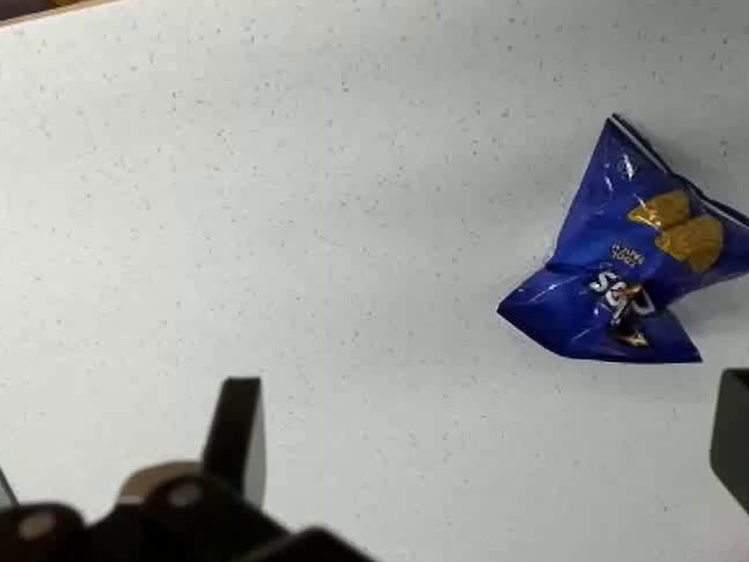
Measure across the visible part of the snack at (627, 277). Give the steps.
True size ≈ 12.6 cm
Edge pixels: (568, 356), (697, 188)
Apparent size = √((697 − 568)² + (356 − 188)²) = 212 px
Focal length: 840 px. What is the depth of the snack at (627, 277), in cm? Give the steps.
Depth = focal length × true size ÷ apparent size = 840 × 12.6 ÷ 212 = 49.9 cm
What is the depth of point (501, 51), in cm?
50.0
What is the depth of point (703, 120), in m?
0.51
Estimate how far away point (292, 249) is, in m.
0.58
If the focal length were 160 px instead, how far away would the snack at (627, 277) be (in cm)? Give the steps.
Depth = focal length × true size ÷ apparent size = 160 × 12.6 ÷ 212 = 9.5 cm
